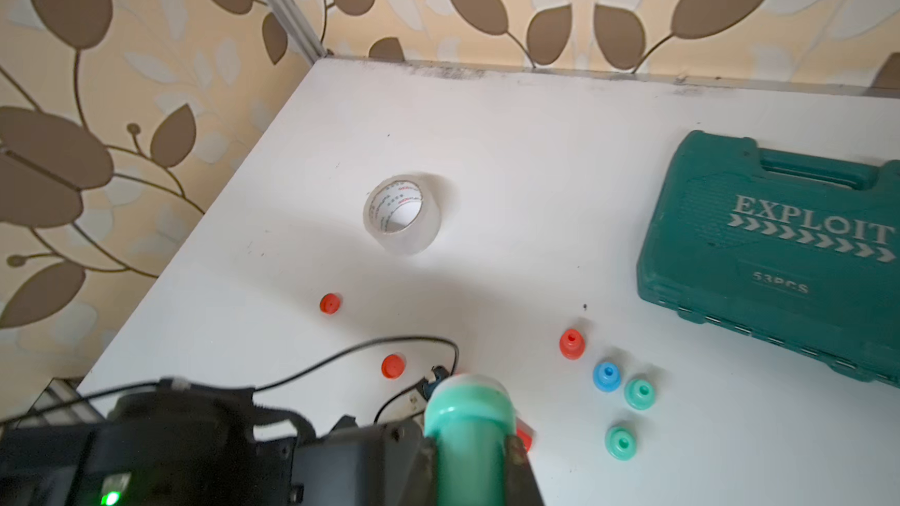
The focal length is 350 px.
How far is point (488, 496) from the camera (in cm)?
7.3
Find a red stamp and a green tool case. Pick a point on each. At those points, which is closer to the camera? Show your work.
Red stamp: at (570, 345), depth ≈ 35.6 cm
Green tool case: at (798, 260), depth ≈ 31.0 cm
Depths: 31.0 < 35.6
Closer: green tool case
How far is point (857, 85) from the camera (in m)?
0.436
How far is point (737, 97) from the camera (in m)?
0.458
